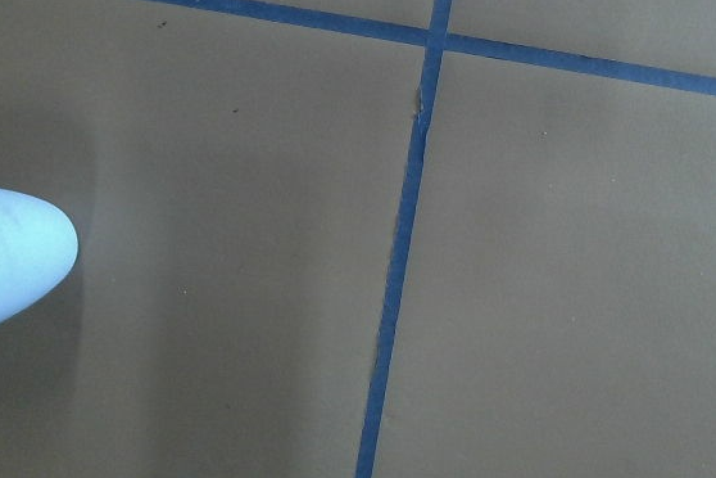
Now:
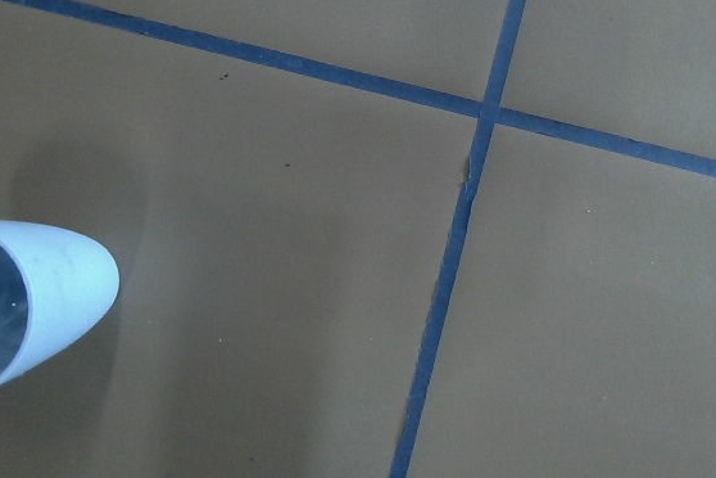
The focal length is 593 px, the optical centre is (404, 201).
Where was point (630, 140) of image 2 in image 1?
[583, 57]
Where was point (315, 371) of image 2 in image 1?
[282, 316]
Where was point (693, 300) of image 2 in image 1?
[656, 214]
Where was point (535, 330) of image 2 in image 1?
[500, 257]
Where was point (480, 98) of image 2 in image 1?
[426, 25]
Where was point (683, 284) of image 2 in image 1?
[645, 199]
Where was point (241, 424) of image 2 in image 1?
[214, 373]
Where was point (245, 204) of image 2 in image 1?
[196, 154]
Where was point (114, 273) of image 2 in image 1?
[71, 232]
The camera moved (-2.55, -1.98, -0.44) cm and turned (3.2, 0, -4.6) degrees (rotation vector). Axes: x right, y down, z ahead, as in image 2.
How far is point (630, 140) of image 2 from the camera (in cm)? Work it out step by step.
In image 1: (583, 57)
Lens distortion: small
Corrected for the turn = (583, 57) rotated by (-3.2, 0, 4.6) degrees = (591, 106)
Disparity in x = 591 - 630 = -39 px
Pixels from centre = 591 - 404 = 187 px
Depth = (focal length × move right - pixels from centre × move ahead) / disparity = (593 × (-2.55) - 187 × (-0.44)) / (-39) = (-1512.15 - (-82.28)) / (-39) = -1429.87 / (-39) = 36.7 cm
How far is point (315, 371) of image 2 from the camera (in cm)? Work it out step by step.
In image 1: (282, 316)
Lens distortion: small
Corrected for the turn = (282, 316) rotated by (-3.2, 0, 4.6) degrees = (270, 340)
Disparity in x = 270 - 315 = -45 px
Pixels from centre = 270 - 404 = -134 px
Depth = (focal length × move right - pixels from centre × move ahead) / disparity = (593 × (-2.55) - (-134) × (-0.44)) / (-45) = (-1512.15 - 58.96) / (-45) = -1571.11 / (-45) = 34.9 cm
